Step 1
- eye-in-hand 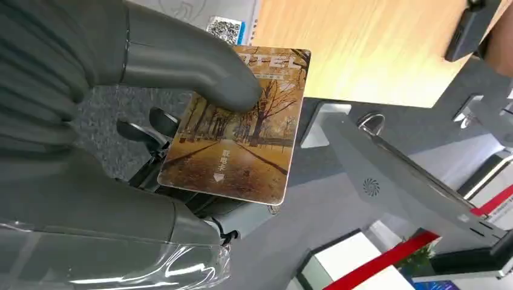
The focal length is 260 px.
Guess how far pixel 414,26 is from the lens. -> It's roughly 30.0 cm from the lens.
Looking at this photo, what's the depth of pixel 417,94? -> Pixel 417,94 sits about 40.7 cm away.
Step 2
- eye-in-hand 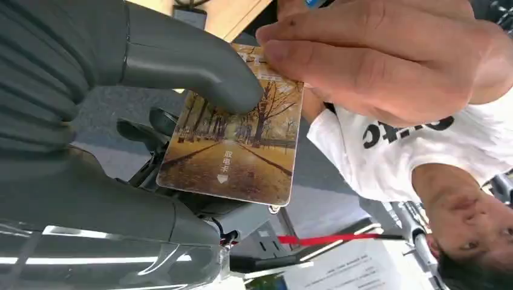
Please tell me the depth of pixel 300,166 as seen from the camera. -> Maybe 295.1 cm.
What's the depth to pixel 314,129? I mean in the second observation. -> Roughly 82.9 cm from the viewpoint.
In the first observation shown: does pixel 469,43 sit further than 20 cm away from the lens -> Yep
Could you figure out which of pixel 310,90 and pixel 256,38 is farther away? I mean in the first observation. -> I'd go with pixel 310,90.
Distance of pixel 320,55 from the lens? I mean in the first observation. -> Around 25.0 cm.
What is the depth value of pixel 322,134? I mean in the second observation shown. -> 81.0 cm.
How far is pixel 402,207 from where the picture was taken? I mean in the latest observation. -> About 162.4 cm.
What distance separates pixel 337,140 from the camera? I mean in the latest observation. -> Maybe 78.4 cm.
